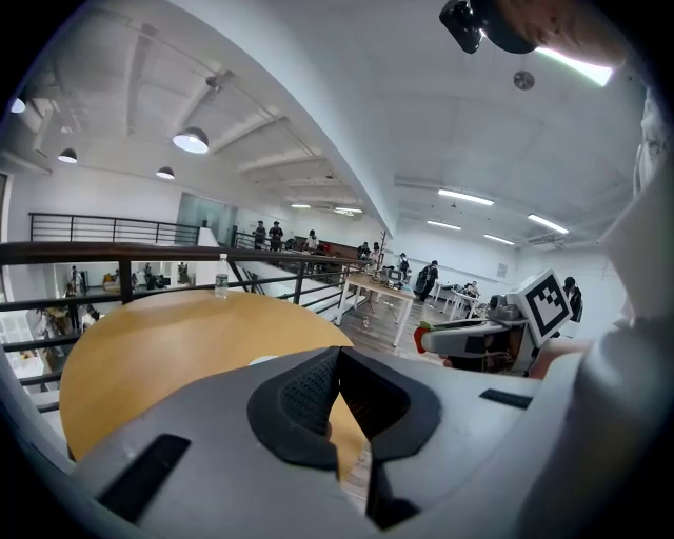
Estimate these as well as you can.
camera-nearest of the spot at x=367, y=148 and the spot at x=463, y=331 ... The spot at x=463, y=331.
point-to-point distance the spot at x=455, y=167–the spot at x=460, y=201 ... 5.6 ft.
distance from camera to the spot at x=460, y=201 ... 13.0 ft.
